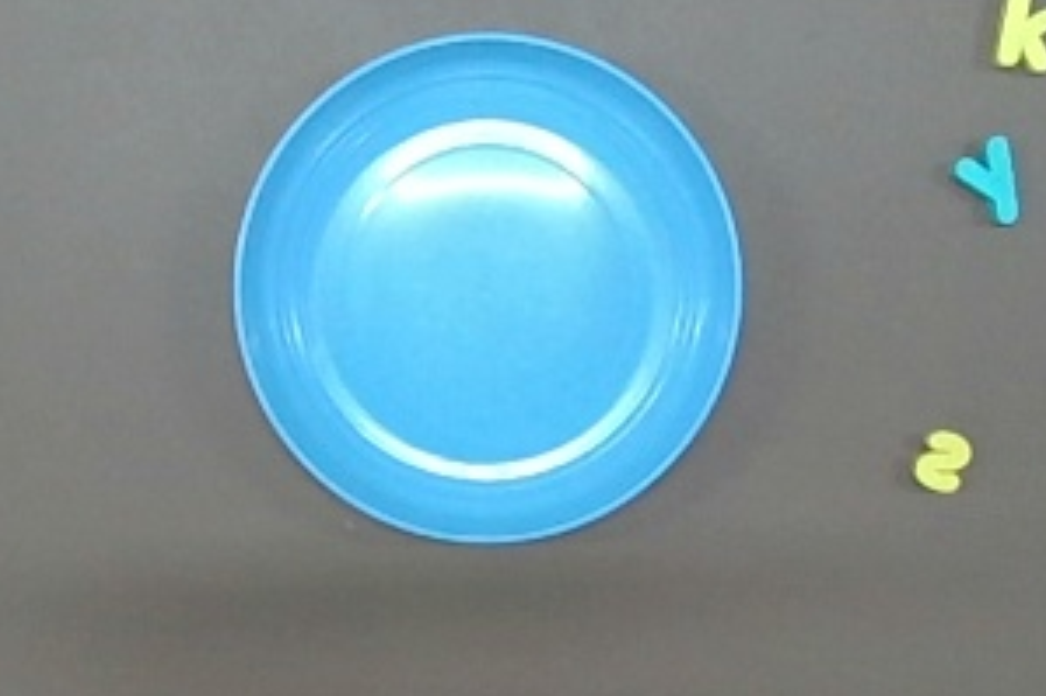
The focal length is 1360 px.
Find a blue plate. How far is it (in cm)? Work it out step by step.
Pixel: (488, 264)
Endpoints: (488, 36), (488, 540)
Apparent size = 540 - 36 = 504 px
Real size: about 19.7 cm
Depth = focal length * real size / apparent size = 1360 * 19.7 / 504 = 53.2 cm
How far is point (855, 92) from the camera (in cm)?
54.1
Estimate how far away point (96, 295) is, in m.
0.555
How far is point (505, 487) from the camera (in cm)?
54.9
